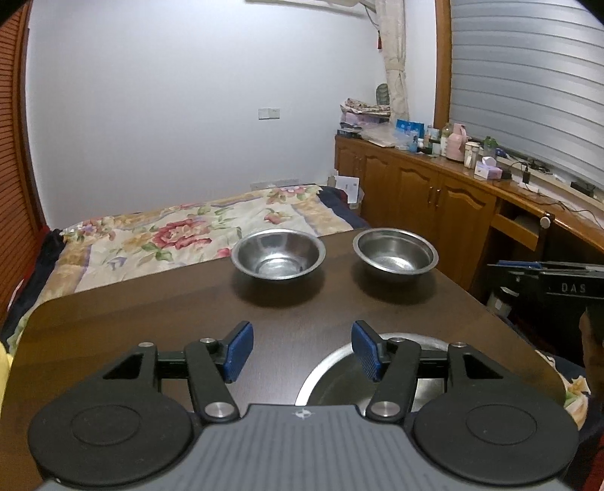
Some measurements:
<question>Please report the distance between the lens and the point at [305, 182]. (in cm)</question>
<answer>About 235 cm.</answer>
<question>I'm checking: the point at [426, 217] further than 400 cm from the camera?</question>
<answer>nope</answer>
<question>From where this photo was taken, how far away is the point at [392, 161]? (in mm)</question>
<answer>It's roughly 1681 mm from the lens.</answer>
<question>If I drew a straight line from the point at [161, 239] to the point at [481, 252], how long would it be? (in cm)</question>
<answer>Straight line: 148 cm.</answer>
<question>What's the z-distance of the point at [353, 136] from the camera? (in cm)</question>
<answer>Close to 205 cm.</answer>
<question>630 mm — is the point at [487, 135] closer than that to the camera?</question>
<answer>nope</answer>
